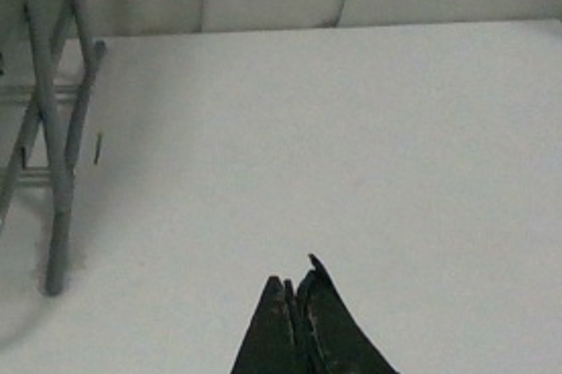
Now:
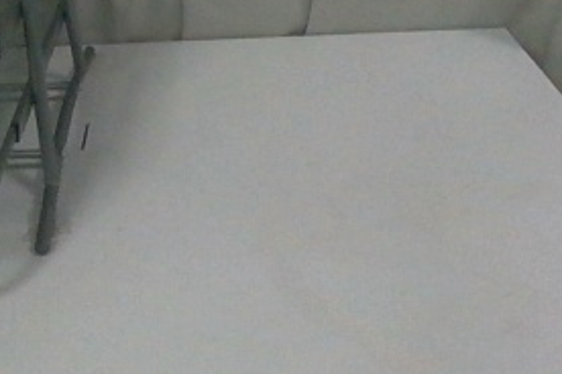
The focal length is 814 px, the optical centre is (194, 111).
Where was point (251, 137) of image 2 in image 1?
[286, 149]
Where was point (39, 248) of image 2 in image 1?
[50, 289]
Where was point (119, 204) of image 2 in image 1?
[140, 232]
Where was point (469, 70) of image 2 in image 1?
[524, 69]
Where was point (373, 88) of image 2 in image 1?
[419, 91]
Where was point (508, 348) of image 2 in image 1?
out of view
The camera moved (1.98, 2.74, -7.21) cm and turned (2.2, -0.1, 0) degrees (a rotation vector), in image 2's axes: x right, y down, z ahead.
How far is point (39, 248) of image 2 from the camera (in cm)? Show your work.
Match in image 1: (50, 289)
Lens distortion: small
With the camera's turn undone = (50, 289) rotated by (-2.2, 0.1, 0) degrees = (50, 322)
Disparity in y = 322 − 248 = 74 px
Pixels from centre = 322 − 111 = 211 px
Depth = (focal length × move down − pixels from centre × move ahead) / disparity = (814 × 2.74 − 211 × (-7.21)) / 74 = (2230.36 − (-1521.31)) / 74 = 3751.67 / 74 = 50.7 cm
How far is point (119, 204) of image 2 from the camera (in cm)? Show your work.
Match in image 1: (140, 232)
Lens distortion: small
With the camera's turn undone = (140, 232) rotated by (-2.2, 0.1, 0) degrees = (141, 264)
Disparity in y = 264 − 204 = 60 px
Pixels from centre = 264 − 111 = 153 px
Depth = (focal length × move down − pixels from centre × move ahead) / disparity = (814 × 2.74 − 153 × (-7.21)) / 60 = (2230.36 − (-1103.13)) / 60 = 3333.49 / 60 = 55.6 cm
